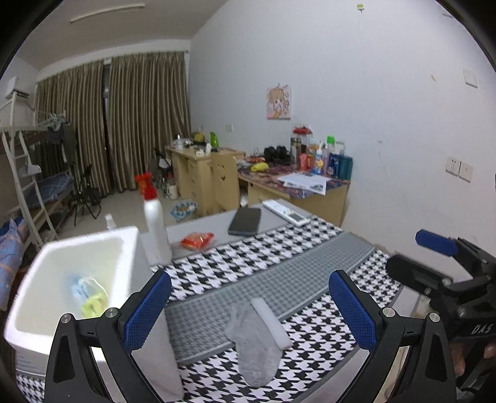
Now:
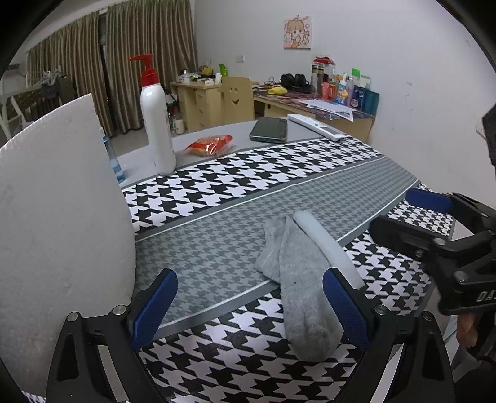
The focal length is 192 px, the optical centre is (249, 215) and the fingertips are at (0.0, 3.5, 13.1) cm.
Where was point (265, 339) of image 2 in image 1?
[227, 373]
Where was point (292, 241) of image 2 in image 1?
[247, 318]
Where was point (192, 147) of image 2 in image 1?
[184, 242]
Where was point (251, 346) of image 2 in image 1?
[219, 376]
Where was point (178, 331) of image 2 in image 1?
[178, 366]
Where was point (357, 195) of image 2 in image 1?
[305, 279]
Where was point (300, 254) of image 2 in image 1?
[250, 326]
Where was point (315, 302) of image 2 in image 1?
[257, 353]
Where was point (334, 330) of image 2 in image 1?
[268, 370]
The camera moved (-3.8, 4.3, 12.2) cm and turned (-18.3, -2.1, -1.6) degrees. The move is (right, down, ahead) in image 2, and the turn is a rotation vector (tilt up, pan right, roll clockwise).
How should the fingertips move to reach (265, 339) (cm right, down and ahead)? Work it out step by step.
In image 1: (227, 373)
Lens distortion: too large to triangulate
Estimated depth ≈ 12.4 cm
Right of the camera ≈ 1.2 cm
Down from the camera ≈ 9.5 cm
Offset = (right, down, depth) − fingertips = (1.2, 9.5, 12.4) − (0.0, 3.5, 13.1) = (1.2, 6.0, -0.7) cm
If I closed now, would that point be between the fingertips? no
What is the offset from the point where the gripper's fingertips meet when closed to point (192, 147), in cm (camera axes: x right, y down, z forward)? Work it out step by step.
In image 1: (184, 242)
Lens distortion: too large to triangulate
Estimated depth ≈ 32.0 cm
Right of the camera ≈ -10.3 cm
Down from the camera ≈ -12.5 cm
Offset = (right, down, depth) − fingertips = (-10.3, -12.5, 32.0) − (0.0, 3.5, 13.1) = (-10.3, -16.0, 18.9) cm
If I closed now, would that point be between the fingertips? no
